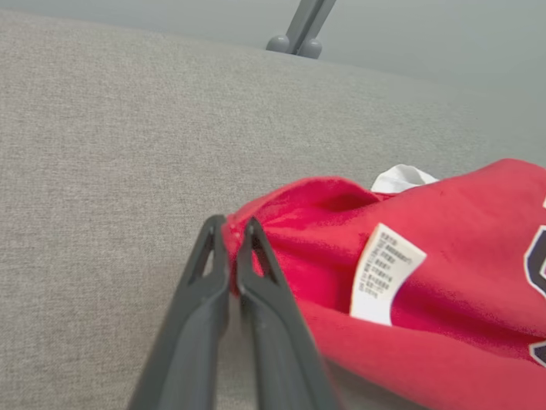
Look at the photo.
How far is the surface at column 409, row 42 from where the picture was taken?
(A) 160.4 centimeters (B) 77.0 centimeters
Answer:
B
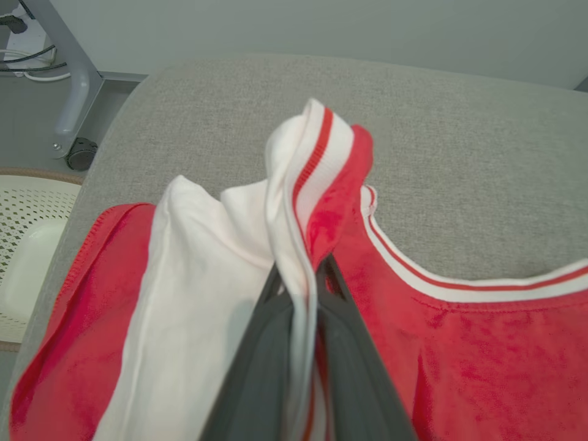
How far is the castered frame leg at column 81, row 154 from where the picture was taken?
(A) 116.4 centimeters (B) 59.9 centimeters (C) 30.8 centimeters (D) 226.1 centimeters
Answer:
B
